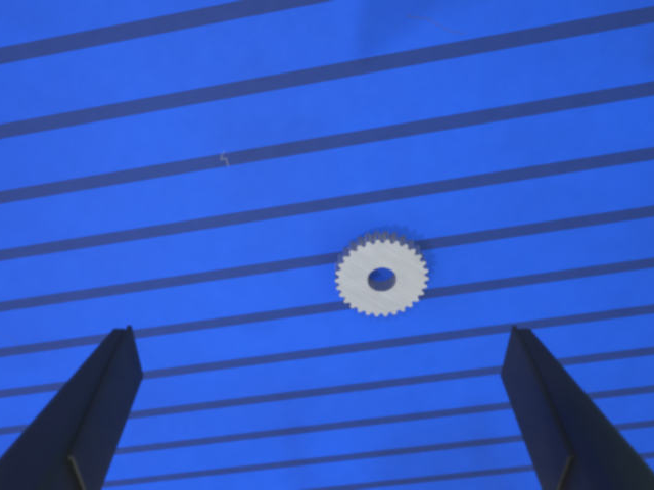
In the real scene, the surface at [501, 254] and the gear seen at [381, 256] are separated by 5.4 cm, point to point.
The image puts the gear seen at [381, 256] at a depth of 23.7 cm.
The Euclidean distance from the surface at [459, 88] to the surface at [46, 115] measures 15.8 cm.
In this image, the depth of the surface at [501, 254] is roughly 24.6 cm.
